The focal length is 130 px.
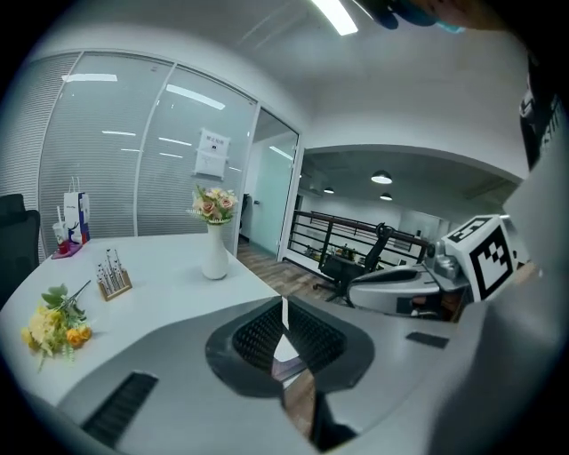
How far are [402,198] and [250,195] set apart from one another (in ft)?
18.482

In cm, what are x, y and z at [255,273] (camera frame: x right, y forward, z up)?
(-42.9, 191.5, -66.9)

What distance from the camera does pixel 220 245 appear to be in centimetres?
44.3

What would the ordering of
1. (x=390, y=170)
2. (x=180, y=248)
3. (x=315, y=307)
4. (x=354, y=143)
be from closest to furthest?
(x=315, y=307) < (x=180, y=248) < (x=354, y=143) < (x=390, y=170)

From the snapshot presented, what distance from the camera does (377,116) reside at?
1.456 meters

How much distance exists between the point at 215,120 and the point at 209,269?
1628mm

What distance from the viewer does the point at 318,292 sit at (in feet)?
5.482

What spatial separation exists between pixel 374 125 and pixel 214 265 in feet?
8.486

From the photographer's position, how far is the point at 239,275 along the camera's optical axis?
1.666 ft

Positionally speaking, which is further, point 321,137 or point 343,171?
point 343,171

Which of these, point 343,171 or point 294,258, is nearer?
point 294,258

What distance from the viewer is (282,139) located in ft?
7.836

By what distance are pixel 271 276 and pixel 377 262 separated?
1394 mm

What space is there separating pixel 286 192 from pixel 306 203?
13.194 feet

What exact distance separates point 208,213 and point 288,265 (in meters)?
2.150

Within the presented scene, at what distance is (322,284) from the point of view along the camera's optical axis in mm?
1827

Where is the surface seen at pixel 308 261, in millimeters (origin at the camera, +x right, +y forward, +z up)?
(477, 2540, -649)

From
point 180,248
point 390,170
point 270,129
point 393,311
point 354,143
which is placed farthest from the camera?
point 390,170

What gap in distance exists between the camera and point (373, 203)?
16.229 ft

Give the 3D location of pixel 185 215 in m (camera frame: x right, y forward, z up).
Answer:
(-1.060, 1.242, 0.140)

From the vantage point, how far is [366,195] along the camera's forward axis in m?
4.859

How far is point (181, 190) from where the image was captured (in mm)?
1153
